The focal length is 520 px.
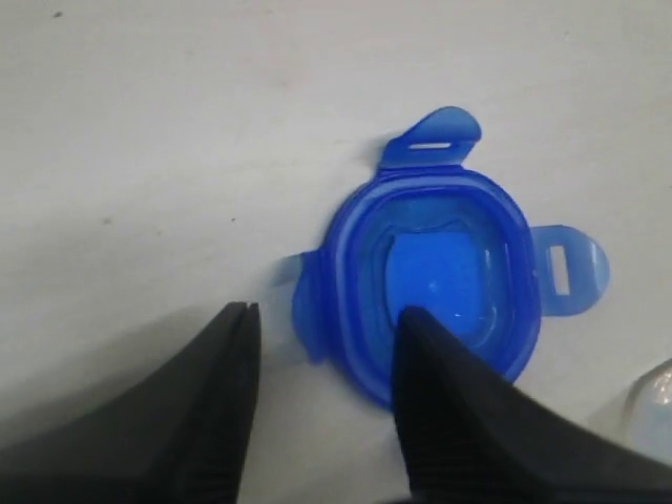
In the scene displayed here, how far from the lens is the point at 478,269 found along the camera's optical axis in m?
0.19

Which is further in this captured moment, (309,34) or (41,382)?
(309,34)

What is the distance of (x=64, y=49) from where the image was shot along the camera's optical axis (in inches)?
6.14

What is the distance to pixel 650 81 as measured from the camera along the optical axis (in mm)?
241

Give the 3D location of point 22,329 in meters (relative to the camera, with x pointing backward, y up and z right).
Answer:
(-0.145, -0.028, -0.086)

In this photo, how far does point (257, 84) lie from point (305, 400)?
0.348ft

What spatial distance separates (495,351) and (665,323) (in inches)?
3.75

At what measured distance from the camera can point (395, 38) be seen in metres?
0.20

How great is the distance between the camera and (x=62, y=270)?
5.88 inches

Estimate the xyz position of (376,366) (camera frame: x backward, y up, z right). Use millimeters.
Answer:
(-171, -46, 14)

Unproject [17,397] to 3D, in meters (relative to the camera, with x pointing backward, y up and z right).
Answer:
(-0.142, -0.046, -0.086)

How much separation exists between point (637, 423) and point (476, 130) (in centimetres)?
13.5

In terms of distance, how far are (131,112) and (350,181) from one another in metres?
0.07

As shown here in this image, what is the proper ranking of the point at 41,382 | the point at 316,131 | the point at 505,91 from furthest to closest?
the point at 505,91, the point at 316,131, the point at 41,382

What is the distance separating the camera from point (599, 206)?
221mm

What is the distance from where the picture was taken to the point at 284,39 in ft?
0.59

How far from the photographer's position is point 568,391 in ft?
0.67

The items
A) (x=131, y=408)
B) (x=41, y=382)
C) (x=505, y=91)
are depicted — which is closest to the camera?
(x=131, y=408)

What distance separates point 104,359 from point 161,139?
6.8cm

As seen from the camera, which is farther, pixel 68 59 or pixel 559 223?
pixel 559 223

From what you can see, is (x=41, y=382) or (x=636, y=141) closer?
(x=41, y=382)

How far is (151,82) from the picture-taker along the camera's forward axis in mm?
163

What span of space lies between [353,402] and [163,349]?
65 millimetres
